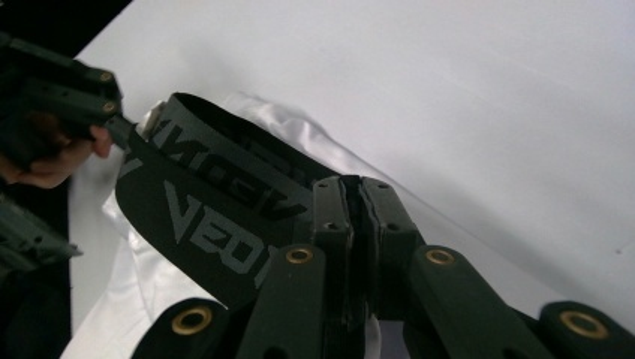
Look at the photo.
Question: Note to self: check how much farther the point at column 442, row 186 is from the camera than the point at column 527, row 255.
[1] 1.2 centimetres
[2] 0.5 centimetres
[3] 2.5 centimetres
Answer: [3]

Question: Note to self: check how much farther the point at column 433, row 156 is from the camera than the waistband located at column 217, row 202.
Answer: 2.6 centimetres.

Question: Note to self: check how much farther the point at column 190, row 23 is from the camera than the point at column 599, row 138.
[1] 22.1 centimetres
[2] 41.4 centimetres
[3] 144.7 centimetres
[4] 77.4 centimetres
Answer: [1]

